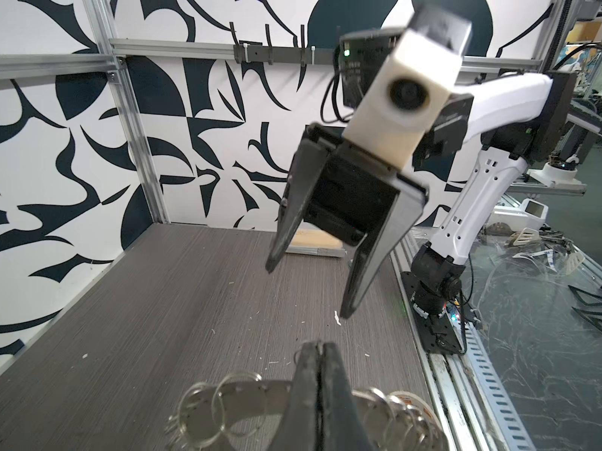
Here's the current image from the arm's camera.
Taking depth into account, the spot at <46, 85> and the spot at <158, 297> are 44.8 cm apart.
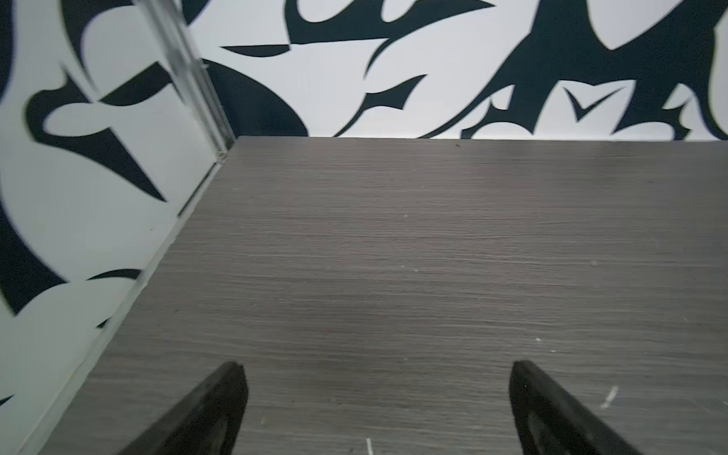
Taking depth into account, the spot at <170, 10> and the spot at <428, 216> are 43.1 cm apart.
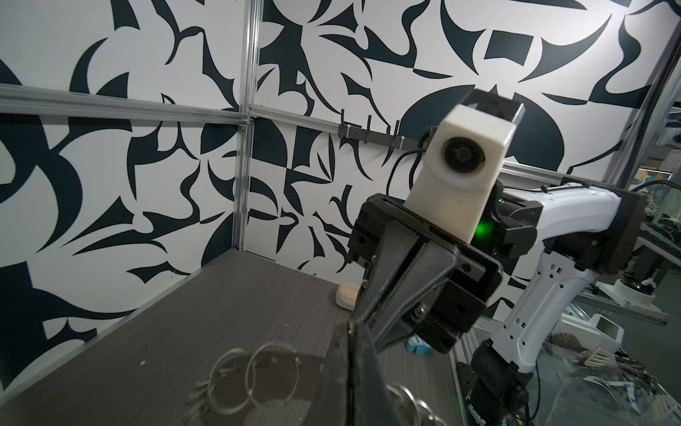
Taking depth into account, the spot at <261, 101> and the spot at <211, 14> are 22.9 cm apart.
